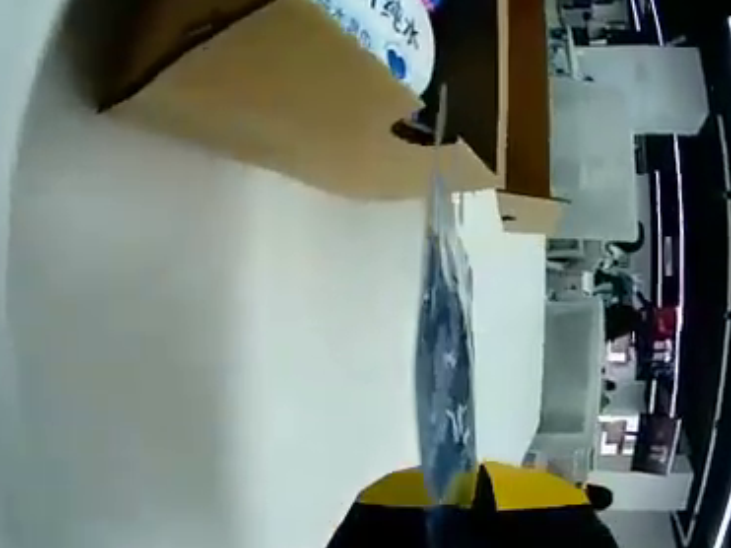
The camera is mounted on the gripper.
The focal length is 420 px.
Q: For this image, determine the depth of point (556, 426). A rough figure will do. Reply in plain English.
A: From the lens, point (556, 426) is about 902 millimetres away.
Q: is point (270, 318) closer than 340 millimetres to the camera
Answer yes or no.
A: yes
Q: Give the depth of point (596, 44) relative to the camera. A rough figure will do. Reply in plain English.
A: Relative to the camera, point (596, 44) sits at a depth of 4049 millimetres.
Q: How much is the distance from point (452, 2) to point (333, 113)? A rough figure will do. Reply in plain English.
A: In the real scene, point (452, 2) and point (333, 113) are separated by 156 millimetres, point to point.
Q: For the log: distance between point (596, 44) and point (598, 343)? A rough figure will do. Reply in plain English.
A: The vector from point (596, 44) to point (598, 343) has a length of 4924 millimetres.
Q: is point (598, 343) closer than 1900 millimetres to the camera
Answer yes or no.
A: yes
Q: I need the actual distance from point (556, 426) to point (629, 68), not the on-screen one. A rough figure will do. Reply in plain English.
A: The direct distance between point (556, 426) and point (629, 68) works out to 4774 millimetres.
